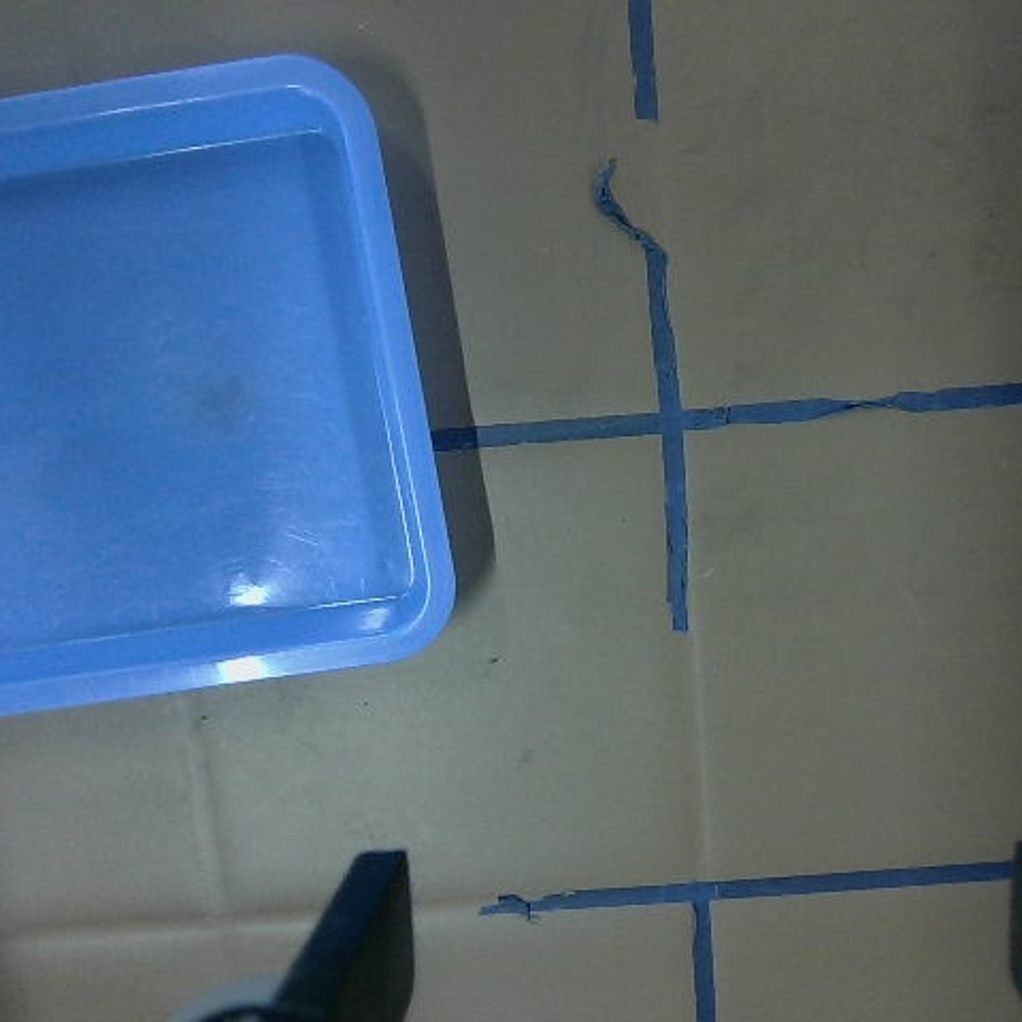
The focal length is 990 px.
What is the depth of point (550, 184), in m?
0.45
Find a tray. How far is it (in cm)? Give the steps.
Position in the image: (162, 384)
Edges: (121, 79), (206, 686)
Size in the image = √((206 - 121)² + (686 - 79)²) = 613 px
Actual size ≈ 26.7 cm
Depth = focal length × actual size / size in the image = 990 × 26.7 / 613 = 43.1 cm
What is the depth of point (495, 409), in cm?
46.3
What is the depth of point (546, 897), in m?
0.51
